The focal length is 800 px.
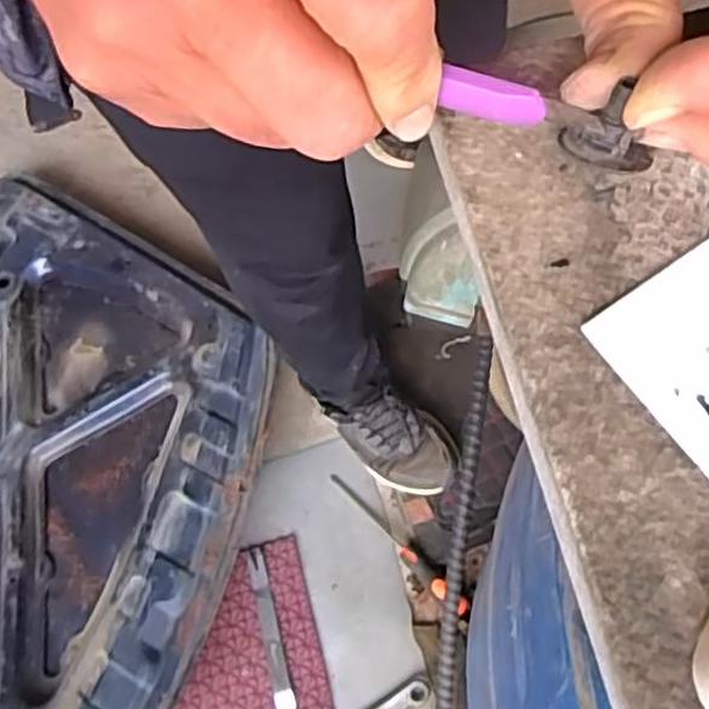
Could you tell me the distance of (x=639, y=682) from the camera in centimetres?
16.1

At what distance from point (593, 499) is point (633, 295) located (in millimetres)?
53

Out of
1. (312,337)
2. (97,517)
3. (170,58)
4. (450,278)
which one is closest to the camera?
(170,58)

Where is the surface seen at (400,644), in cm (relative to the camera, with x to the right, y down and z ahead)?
(6.3, 37.4, 104.5)

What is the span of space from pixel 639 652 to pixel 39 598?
109.7cm

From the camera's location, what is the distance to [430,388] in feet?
4.016

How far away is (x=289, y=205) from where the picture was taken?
686mm

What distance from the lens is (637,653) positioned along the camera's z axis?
0.163m

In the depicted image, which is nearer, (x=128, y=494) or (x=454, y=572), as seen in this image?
(x=454, y=572)

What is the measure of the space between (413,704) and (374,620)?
4.49 inches

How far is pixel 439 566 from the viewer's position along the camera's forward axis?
1088 mm

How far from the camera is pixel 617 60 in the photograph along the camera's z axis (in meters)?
0.188

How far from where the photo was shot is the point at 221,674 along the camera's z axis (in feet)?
3.497

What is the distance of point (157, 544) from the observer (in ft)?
3.562

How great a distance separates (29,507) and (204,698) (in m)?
0.366

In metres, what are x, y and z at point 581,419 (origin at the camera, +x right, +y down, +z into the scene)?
(0.054, 0.015, 0.184)

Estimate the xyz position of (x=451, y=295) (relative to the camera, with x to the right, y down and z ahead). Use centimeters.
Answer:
(13.2, -8.0, 105.5)

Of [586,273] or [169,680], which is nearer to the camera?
[586,273]

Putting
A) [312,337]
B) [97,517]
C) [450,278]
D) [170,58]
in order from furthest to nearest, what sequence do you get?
[97,517] > [450,278] > [312,337] > [170,58]

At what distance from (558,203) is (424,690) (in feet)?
3.055

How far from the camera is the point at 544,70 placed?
0.227 meters

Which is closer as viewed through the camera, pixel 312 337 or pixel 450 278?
pixel 312 337

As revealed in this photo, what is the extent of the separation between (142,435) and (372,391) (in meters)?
0.343
